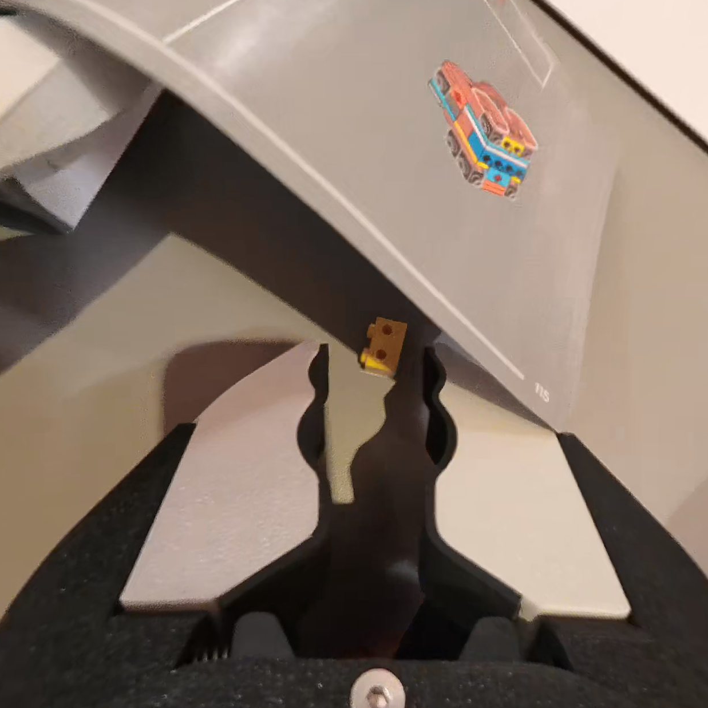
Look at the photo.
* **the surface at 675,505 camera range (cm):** 14.0
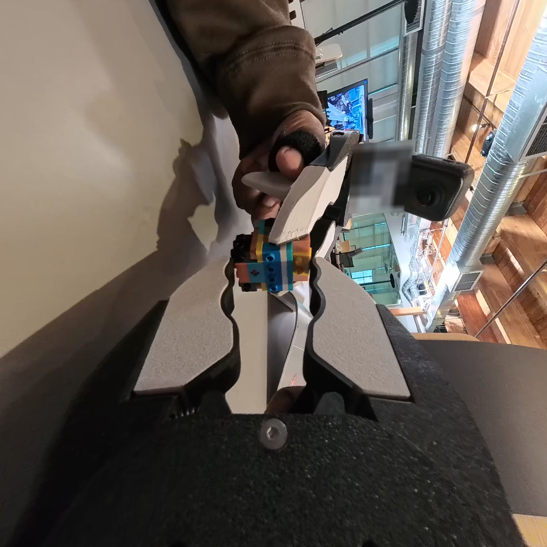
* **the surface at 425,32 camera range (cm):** 383.0
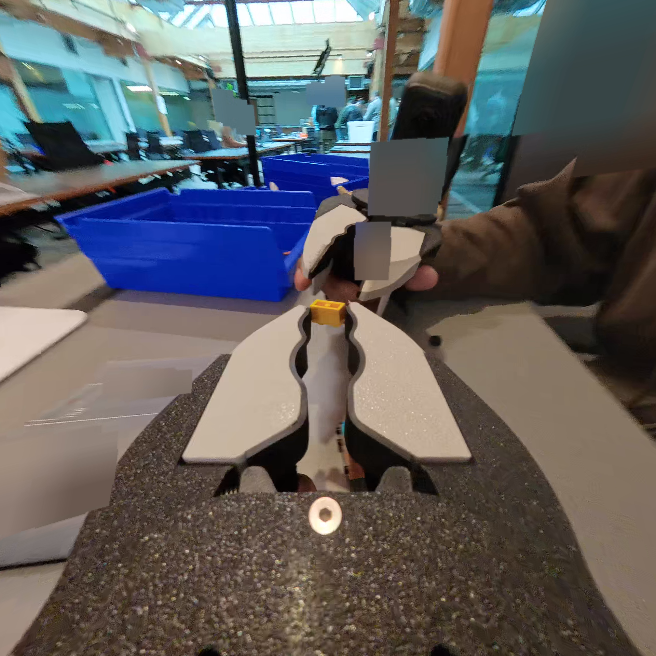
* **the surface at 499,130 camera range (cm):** 409.7
